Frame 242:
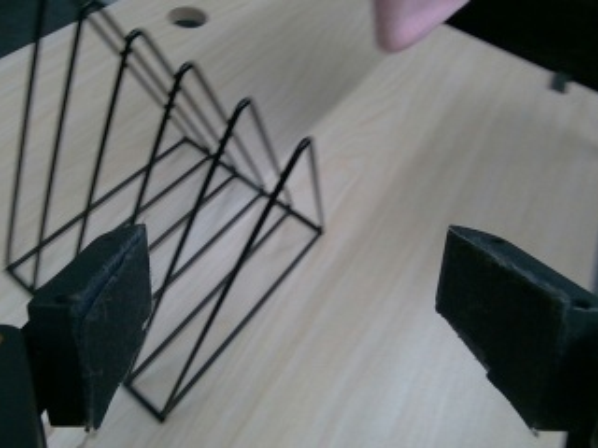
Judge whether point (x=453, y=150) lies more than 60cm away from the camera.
no
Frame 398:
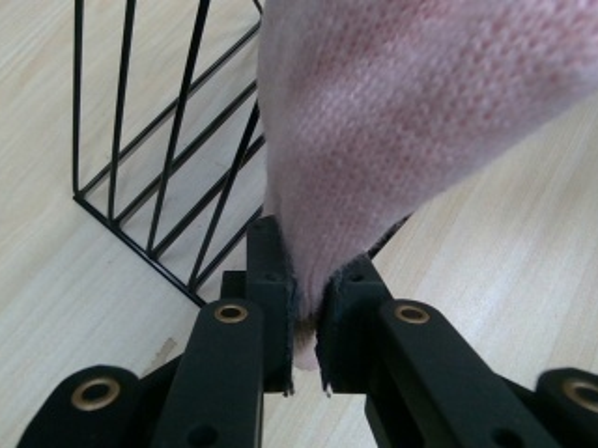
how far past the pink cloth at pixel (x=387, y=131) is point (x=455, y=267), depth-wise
19cm
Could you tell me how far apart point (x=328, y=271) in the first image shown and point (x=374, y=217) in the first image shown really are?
8cm
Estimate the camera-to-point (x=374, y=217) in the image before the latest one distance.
38cm
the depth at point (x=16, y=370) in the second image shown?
21cm
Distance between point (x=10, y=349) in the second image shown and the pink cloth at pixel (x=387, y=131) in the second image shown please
25cm
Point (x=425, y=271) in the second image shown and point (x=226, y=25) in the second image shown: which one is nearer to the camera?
point (x=425, y=271) in the second image shown
